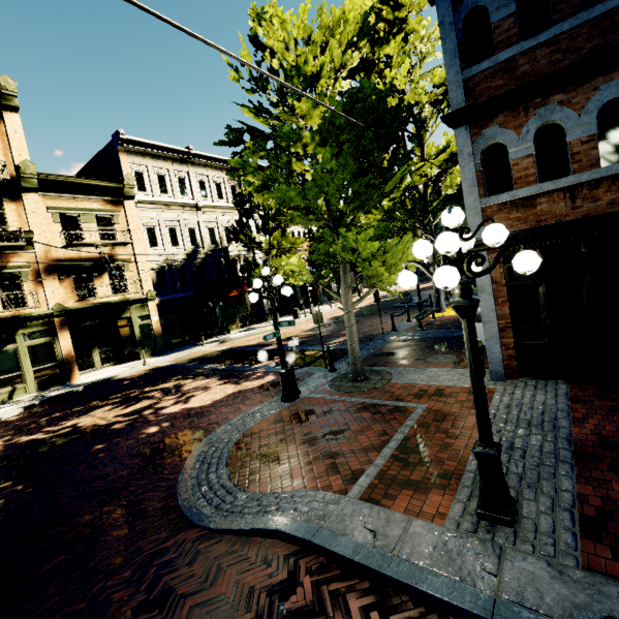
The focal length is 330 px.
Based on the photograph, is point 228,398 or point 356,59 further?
point 228,398

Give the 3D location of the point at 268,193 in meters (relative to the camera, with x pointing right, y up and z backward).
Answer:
(-1.44, 4.05, -11.40)

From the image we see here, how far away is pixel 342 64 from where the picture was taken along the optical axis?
24.2 feet

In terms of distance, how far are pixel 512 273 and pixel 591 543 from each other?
217 inches

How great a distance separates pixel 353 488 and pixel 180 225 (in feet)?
75.8

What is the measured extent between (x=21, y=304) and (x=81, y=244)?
4.29 meters

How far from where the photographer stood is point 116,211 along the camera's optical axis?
19.8m

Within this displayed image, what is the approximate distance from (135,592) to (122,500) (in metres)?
2.42

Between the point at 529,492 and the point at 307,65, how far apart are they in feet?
30.0

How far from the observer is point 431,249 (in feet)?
12.9

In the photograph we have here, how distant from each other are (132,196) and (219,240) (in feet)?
24.7

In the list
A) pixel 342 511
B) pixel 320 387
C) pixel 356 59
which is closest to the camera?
pixel 342 511

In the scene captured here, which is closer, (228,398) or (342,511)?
(342,511)

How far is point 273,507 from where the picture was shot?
195 inches

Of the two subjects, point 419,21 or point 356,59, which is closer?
point 356,59

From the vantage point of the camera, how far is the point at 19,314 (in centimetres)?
1579

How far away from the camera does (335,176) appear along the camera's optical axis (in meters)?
7.93

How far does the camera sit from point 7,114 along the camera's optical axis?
16.0 m

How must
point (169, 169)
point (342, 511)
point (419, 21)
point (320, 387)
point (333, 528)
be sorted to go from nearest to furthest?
point (333, 528) < point (342, 511) < point (320, 387) < point (419, 21) < point (169, 169)

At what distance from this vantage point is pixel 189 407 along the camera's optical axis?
1045 centimetres

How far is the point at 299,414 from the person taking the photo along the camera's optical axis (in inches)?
319

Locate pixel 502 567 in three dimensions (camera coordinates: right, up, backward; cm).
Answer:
(194, -259, -343)

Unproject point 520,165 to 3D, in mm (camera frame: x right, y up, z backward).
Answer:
(4460, 3050, -7020)
